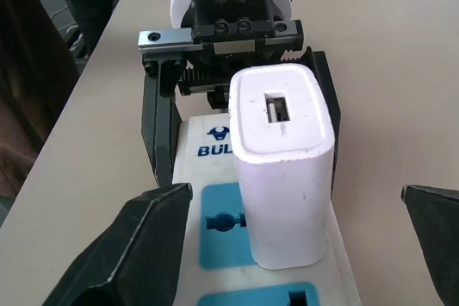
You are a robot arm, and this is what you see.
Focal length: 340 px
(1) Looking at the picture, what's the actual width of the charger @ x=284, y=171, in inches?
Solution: Approximately 1 inch.
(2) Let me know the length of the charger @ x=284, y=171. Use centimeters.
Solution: Approximately 7 centimeters.
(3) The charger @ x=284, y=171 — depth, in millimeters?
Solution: Approximately 86 millimeters.
